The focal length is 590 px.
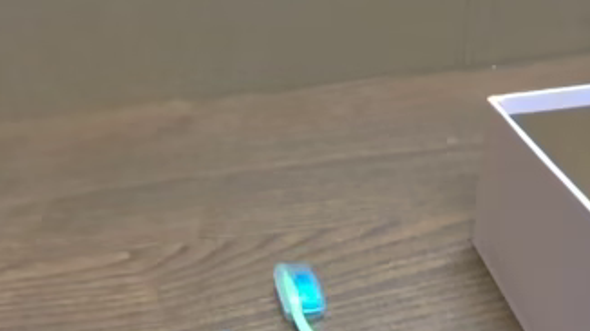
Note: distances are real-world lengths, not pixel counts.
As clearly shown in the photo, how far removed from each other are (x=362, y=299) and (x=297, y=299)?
41 mm

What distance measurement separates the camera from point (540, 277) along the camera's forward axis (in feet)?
0.96

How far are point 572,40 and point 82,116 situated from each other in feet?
1.70

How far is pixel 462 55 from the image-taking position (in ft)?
2.03

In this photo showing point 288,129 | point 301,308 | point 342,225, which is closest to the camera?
point 301,308

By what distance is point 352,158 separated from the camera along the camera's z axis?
0.48 m

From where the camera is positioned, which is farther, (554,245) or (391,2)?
(391,2)

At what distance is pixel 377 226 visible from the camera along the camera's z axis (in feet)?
1.31

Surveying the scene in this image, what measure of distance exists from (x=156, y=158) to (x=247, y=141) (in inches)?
3.14

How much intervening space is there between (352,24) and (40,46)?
30.5cm

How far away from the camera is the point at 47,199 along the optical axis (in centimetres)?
46.0

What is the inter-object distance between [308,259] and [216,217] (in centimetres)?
8.3

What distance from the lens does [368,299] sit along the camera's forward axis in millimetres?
343

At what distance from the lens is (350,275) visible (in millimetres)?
361

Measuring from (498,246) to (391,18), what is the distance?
1.038 ft

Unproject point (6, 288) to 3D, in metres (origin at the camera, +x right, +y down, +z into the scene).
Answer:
(-0.187, 0.080, 0.373)

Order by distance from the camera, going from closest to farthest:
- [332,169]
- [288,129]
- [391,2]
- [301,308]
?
[301,308]
[332,169]
[288,129]
[391,2]

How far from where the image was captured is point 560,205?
10.43 inches

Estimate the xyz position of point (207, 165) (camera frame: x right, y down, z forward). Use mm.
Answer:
(-74, 0, 489)

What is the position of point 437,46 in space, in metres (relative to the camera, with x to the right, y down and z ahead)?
(0.145, -0.123, 0.608)

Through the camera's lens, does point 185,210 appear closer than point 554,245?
No

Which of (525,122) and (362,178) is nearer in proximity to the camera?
(525,122)

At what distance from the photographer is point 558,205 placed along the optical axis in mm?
267
